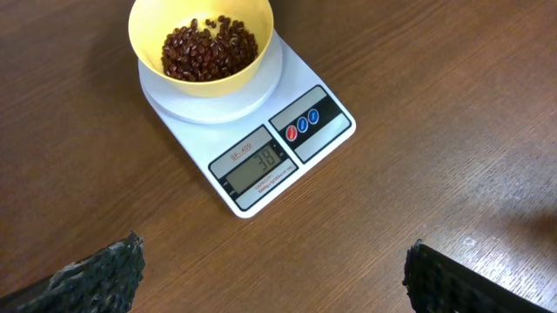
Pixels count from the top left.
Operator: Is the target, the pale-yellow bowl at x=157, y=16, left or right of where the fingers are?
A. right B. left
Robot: B. left
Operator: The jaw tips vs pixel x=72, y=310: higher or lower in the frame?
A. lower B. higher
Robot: B. higher
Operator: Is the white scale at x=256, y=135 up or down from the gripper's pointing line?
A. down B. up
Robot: A. down
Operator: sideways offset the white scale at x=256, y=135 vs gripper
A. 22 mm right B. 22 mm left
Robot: B. 22 mm left
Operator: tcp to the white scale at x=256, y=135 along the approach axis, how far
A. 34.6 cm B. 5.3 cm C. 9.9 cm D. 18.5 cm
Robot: D. 18.5 cm
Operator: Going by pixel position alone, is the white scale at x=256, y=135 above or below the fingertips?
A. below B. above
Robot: B. above
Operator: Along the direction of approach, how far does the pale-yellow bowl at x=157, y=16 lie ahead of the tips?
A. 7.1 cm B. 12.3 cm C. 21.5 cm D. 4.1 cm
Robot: C. 21.5 cm
